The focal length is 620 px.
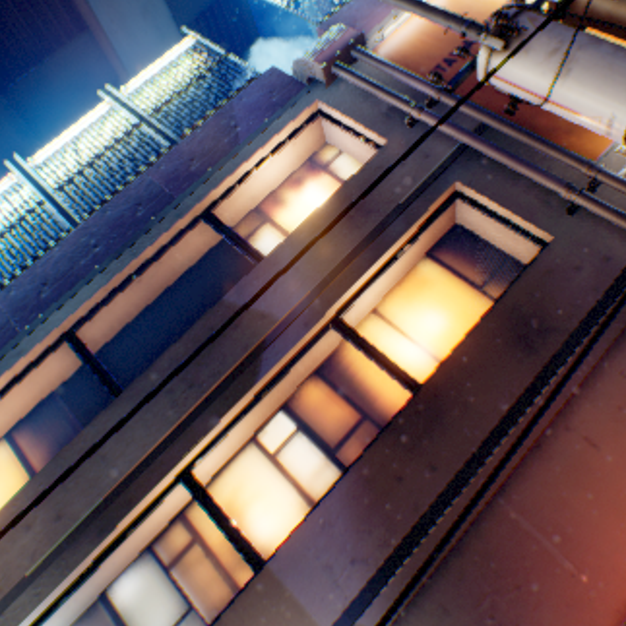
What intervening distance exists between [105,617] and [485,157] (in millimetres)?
8241

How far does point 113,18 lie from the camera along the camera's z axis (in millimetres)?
20306

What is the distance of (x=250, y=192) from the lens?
10.7 m

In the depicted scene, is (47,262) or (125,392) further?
(47,262)

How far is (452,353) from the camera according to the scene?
811 centimetres

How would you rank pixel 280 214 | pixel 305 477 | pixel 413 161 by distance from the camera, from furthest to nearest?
pixel 280 214
pixel 413 161
pixel 305 477

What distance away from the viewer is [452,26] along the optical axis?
7.31m

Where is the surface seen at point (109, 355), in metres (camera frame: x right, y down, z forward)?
(-3.34, 0.64, 10.28)

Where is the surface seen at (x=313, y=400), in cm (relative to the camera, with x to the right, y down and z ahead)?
(-1, 120, 928)

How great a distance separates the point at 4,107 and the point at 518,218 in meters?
17.9

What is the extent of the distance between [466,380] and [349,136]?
4924 millimetres

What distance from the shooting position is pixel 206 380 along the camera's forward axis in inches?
338

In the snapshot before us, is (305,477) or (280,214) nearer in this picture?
(305,477)

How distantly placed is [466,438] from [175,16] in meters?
22.0

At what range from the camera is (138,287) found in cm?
1016

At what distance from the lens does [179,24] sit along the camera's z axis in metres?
23.8

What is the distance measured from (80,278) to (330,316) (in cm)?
409

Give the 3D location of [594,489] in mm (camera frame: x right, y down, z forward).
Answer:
(3168, 1927, 7433)

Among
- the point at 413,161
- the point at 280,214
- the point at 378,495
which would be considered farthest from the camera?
the point at 280,214

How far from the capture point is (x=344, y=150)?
441 inches

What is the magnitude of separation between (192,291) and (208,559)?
4.08 metres

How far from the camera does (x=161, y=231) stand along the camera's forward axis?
9.85 m

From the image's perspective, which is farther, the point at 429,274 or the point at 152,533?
the point at 429,274
